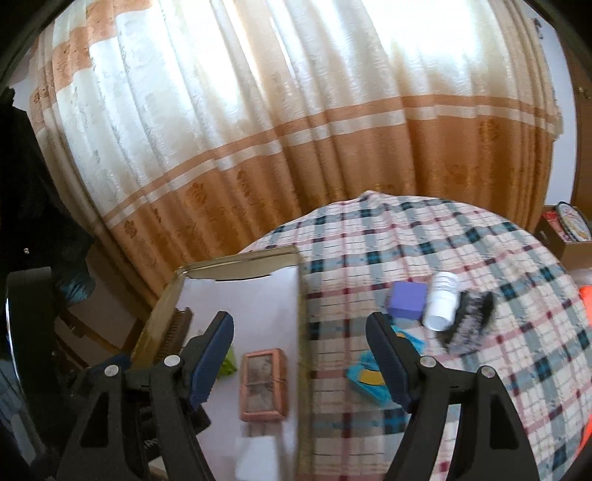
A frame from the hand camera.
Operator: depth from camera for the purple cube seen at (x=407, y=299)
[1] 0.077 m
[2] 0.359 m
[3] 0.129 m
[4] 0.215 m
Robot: 4
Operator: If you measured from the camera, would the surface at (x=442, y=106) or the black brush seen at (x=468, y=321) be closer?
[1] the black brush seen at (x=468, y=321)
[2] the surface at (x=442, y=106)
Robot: 1
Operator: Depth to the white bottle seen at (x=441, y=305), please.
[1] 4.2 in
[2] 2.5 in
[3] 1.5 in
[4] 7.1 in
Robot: 4
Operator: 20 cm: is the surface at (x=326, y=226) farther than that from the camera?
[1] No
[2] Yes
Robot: 2
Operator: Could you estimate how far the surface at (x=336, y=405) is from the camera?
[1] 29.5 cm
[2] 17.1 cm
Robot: 2
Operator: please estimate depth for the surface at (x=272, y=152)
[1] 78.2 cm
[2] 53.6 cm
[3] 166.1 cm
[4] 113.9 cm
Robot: 2
